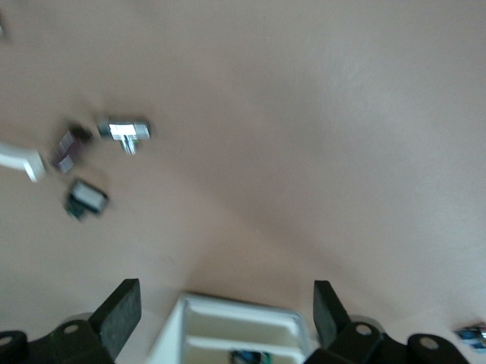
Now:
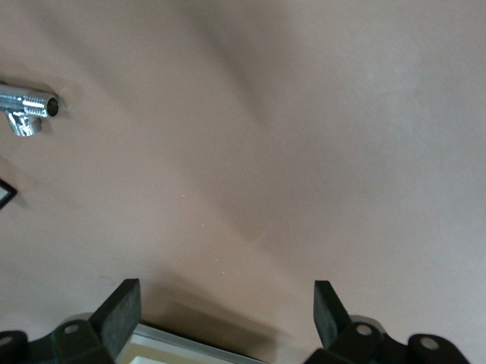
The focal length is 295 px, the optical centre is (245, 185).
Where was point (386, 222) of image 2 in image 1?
[358, 170]
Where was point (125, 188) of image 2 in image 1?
[188, 178]
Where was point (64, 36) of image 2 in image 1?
[159, 86]
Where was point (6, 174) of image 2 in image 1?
[102, 184]
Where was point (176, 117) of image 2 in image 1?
[225, 124]
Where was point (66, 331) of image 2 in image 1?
on the gripper
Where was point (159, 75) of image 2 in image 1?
[215, 101]
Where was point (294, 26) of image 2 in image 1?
[290, 65]
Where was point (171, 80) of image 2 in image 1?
[222, 102]
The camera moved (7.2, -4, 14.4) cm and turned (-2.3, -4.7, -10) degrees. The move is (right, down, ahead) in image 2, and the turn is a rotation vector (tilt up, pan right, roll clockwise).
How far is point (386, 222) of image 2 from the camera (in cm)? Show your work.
In image 1: (358, 170)
Lens distortion: small
With the camera's turn undone = (358, 170) rotated by (2.3, 4.7, 10) degrees = (389, 180)
Shift in y = 180 - 222 = -42 px
Pixels from centre = 180 - 185 = -5 px
Depth = (focal length * move down - pixels from centre * move ahead) / shift = (295 * (-4) - (-5) * 14.4) / (-42) = (-1180 - (-72)) / (-42) = -1108 / (-42) = 26.4 cm
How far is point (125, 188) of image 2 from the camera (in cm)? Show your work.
In image 1: (188, 178)
Lens distortion: small
With the camera's turn undone = (188, 178) rotated by (2.3, 4.7, 10) degrees = (216, 159)
Shift in x = 216 - 125 = 91 px
Pixels from centre = 216 - 245 = -29 px
Depth = (focal length * move right - pixels from centre * move ahead) / shift = (295 * 7.2 - (-29) * 14.4) / 91 = (2124 - (-417.6)) / 91 = 2541.6 / 91 = 27.9 cm
